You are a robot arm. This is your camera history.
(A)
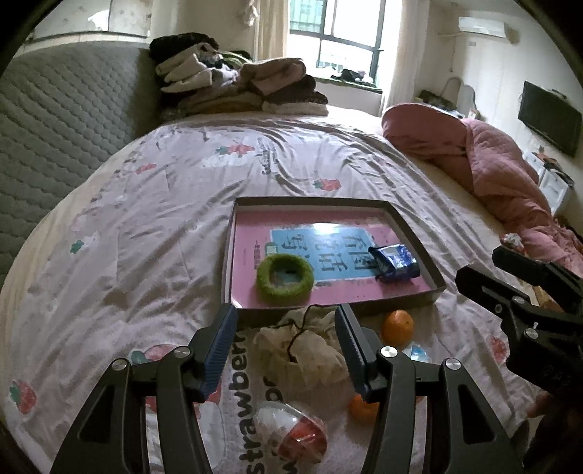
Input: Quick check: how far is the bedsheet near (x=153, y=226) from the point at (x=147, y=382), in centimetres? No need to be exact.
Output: Roughly 36cm.
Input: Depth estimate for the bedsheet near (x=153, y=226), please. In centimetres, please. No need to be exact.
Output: That's 35cm.
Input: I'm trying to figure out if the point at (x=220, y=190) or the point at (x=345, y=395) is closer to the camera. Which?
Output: I'd say the point at (x=345, y=395).
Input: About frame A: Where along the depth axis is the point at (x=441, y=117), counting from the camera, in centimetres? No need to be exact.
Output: The point at (x=441, y=117) sits about 65cm away.
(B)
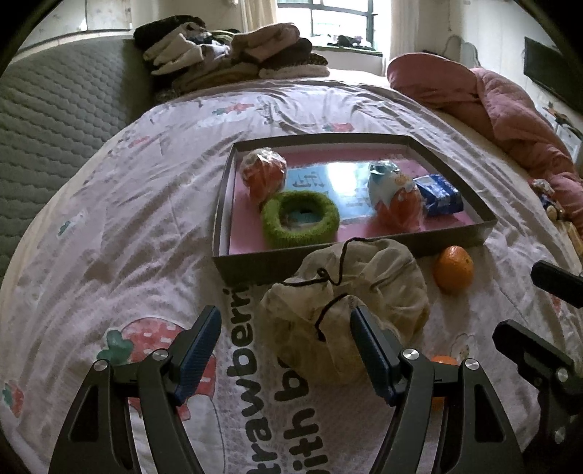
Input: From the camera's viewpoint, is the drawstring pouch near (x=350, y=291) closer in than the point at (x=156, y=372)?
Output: nope
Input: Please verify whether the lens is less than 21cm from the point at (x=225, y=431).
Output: yep
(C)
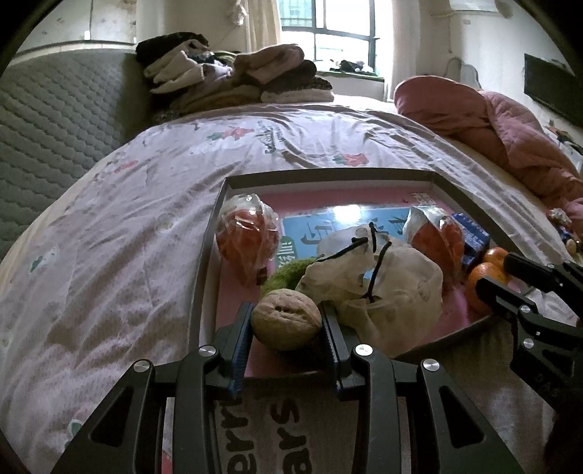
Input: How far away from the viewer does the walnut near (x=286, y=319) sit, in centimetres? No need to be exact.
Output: Roughly 10cm from the viewpoint.
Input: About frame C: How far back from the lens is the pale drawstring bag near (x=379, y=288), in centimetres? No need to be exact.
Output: The pale drawstring bag near (x=379, y=288) sits about 10cm away.
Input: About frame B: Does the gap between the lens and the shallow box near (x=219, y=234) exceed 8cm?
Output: yep
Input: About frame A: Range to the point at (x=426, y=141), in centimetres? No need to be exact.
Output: 71cm or so.
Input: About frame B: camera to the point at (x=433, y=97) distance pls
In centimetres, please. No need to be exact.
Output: It's about 56cm away.
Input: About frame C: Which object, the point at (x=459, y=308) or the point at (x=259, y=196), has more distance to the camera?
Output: The more distant is the point at (x=259, y=196).
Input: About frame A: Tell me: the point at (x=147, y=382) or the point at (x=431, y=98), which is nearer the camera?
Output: The point at (x=147, y=382) is nearer the lens.
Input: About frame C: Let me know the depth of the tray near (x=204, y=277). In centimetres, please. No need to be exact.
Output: It's about 15cm away.
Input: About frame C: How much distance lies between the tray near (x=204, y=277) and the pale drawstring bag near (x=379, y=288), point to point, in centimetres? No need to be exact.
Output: It comes to 12cm.
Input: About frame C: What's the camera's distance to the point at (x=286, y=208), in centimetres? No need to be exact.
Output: 25cm or so.
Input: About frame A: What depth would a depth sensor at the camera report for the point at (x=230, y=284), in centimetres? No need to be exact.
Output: Close to 28cm.
